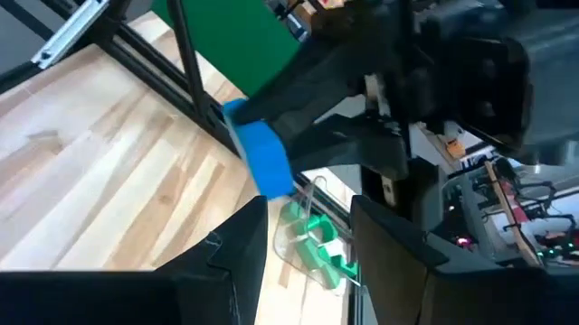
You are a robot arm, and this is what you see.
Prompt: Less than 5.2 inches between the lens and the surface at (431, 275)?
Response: Yep

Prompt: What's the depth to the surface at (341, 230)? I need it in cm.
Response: 76.2 centimeters

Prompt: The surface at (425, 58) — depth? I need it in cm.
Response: 13.9 centimeters

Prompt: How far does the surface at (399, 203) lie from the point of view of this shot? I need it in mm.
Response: 177 millimeters

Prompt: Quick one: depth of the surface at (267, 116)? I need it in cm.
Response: 13.4 centimeters

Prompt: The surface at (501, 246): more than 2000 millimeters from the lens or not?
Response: Yep

